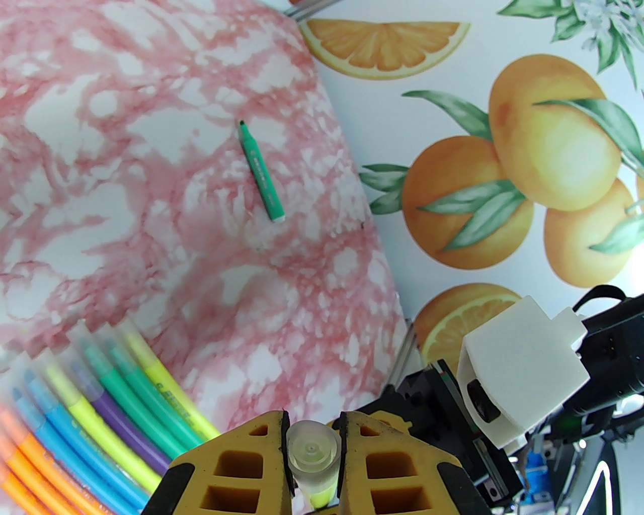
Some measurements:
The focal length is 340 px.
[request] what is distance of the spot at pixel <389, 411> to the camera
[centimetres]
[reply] 15.6 centimetres.
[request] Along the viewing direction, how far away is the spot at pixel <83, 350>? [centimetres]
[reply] 16.3 centimetres.
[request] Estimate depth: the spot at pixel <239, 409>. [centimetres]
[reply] 27.3 centimetres.
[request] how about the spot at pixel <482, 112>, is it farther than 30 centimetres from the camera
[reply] Yep.
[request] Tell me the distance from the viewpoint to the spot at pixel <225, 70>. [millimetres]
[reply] 351 millimetres.
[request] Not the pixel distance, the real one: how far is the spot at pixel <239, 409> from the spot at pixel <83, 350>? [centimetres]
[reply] 15.3 centimetres.
